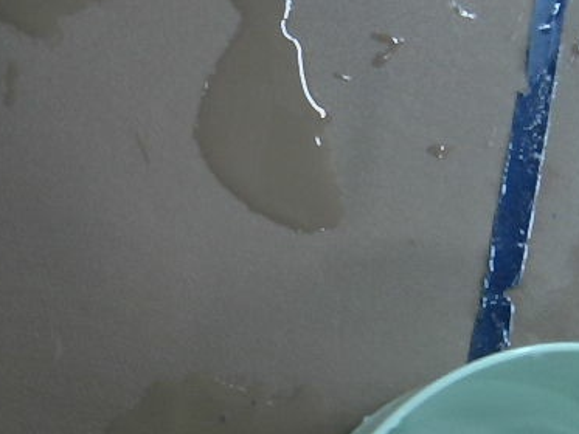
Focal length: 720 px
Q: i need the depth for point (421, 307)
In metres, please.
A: The camera is 0.191 m from point (421, 307).
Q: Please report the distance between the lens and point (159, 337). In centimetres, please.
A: I'd estimate 17.6 cm.
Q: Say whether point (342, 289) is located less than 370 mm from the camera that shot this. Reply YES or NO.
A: YES
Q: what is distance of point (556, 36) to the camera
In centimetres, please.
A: I'd estimate 21.0 cm.
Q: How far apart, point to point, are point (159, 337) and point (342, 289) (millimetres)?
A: Just about 49 mm.
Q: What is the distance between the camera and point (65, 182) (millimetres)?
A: I'd say 176 mm.
